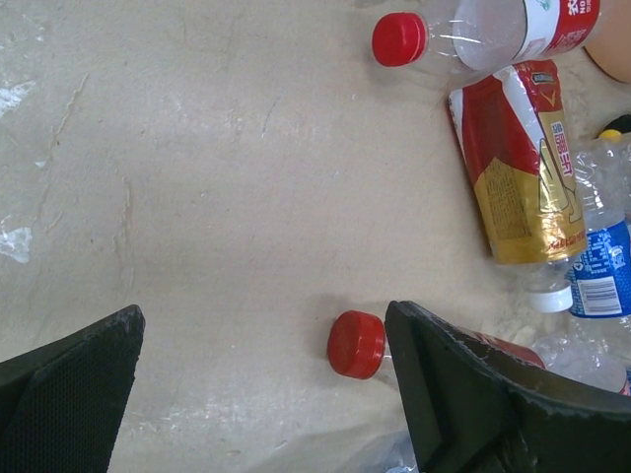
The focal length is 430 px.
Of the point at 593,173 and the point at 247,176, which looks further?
the point at 593,173

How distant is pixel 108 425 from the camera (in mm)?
112

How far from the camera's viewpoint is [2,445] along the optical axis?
2.69 inches

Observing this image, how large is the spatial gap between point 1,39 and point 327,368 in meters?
0.258

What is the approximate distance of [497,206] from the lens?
31.6 cm

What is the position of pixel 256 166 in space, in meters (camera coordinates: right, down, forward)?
(-0.037, -0.044, 0.263)

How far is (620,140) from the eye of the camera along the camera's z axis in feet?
1.194

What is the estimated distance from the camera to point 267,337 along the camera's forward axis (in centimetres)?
26.1

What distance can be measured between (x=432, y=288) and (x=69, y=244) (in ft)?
0.806

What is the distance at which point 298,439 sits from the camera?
267mm

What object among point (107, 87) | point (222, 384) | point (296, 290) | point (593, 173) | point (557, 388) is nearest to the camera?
point (557, 388)

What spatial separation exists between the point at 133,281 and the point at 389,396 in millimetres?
191

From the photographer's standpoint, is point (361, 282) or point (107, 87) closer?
point (107, 87)

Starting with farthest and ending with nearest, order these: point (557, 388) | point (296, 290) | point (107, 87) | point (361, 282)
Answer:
point (361, 282)
point (296, 290)
point (107, 87)
point (557, 388)

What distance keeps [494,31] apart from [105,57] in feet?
0.839

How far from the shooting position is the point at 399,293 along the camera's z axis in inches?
12.24

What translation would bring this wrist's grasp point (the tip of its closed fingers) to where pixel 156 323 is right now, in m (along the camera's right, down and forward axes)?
(-0.073, 0.023, 0.082)

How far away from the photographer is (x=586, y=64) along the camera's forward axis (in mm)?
435

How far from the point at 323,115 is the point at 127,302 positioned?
171 mm

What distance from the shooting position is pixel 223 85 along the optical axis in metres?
0.255

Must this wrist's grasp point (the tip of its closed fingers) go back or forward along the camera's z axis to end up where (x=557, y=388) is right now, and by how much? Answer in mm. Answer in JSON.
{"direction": "back", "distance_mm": 71}

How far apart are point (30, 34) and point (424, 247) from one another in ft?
0.912

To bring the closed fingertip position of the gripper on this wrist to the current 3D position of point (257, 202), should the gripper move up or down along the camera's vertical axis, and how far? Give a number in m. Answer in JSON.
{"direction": "up", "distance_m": 0.046}

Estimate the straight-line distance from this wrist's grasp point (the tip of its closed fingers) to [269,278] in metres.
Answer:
0.116

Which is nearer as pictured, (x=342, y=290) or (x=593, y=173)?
(x=342, y=290)

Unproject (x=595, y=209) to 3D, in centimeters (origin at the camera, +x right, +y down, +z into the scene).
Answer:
(22.0, -2.1, 34.5)

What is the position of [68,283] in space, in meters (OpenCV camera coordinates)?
(-0.127, 0.024, 0.210)
